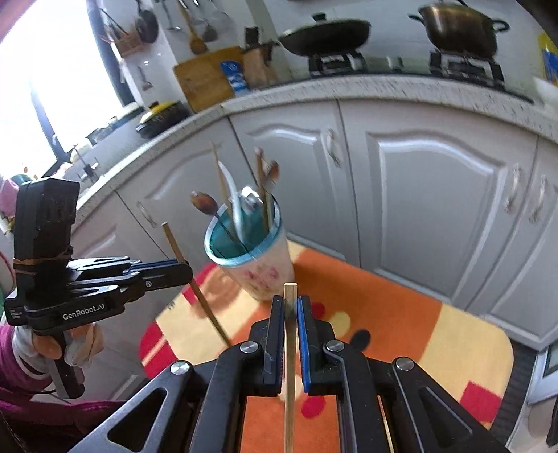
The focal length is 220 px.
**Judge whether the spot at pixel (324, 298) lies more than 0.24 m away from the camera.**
yep

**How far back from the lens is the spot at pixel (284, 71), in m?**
Around 0.986 m.

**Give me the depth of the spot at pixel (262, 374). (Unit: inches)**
About 2.6 in from the camera.

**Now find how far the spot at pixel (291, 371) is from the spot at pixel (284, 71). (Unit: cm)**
They're about 126.9 cm apart.

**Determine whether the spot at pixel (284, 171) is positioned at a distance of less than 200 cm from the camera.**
yep

